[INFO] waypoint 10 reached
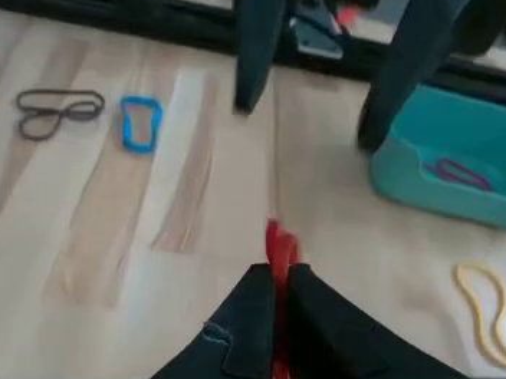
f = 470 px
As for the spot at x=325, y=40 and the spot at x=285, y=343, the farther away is the spot at x=325, y=40.
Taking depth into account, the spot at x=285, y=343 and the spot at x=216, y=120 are 34.4cm apart.
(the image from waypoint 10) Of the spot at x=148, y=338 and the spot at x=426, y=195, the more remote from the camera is the spot at x=426, y=195.
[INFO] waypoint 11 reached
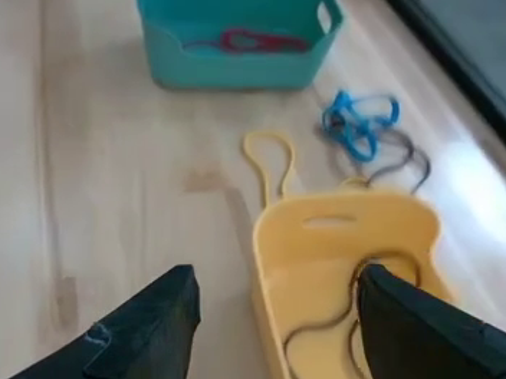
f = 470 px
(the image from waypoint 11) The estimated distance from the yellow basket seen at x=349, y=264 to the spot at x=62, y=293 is 16.4cm.
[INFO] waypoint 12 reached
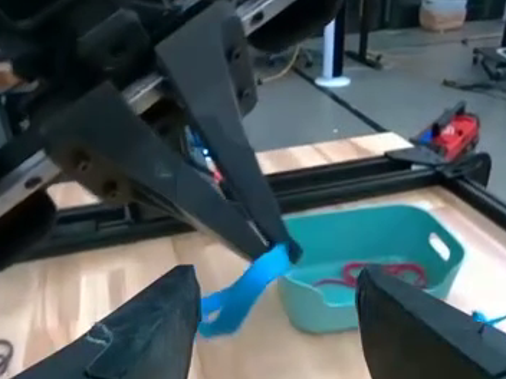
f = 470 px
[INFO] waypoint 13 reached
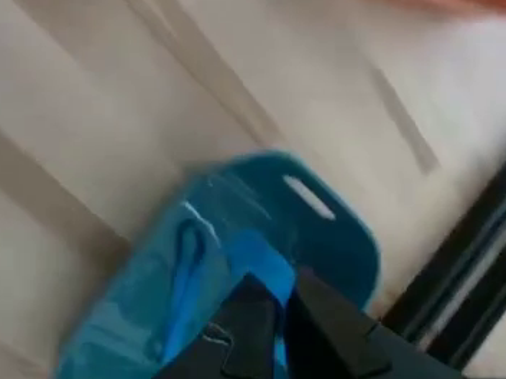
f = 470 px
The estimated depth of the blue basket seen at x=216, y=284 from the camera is 24.8cm.
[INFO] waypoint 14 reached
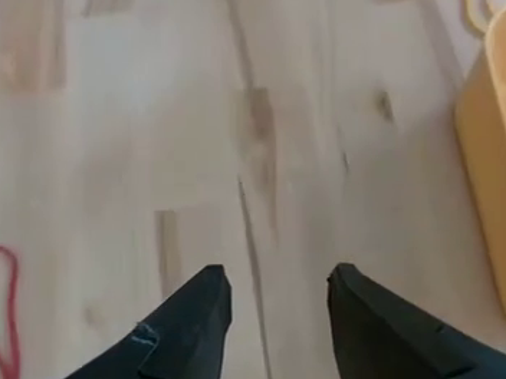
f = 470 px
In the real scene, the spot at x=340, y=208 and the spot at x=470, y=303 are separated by 7.4cm, point to point.
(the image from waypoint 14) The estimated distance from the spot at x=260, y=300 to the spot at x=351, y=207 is 6.5cm.
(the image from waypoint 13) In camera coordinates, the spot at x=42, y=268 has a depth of 21.4cm.
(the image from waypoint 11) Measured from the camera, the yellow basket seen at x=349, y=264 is 27.9cm away.
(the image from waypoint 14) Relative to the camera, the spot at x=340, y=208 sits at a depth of 23.4cm.
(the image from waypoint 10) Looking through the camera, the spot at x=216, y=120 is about 42.3cm away.
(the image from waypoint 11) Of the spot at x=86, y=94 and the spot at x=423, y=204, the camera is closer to the spot at x=423, y=204.
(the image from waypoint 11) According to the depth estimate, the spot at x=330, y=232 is 26.0cm from the camera.
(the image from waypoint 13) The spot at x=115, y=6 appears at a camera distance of 21.4cm.
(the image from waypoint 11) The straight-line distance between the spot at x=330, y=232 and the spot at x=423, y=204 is 5.1cm.
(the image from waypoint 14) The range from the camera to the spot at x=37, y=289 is 21.9cm.
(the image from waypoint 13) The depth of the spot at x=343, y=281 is 23.6cm.
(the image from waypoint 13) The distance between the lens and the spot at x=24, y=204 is 20.7cm.
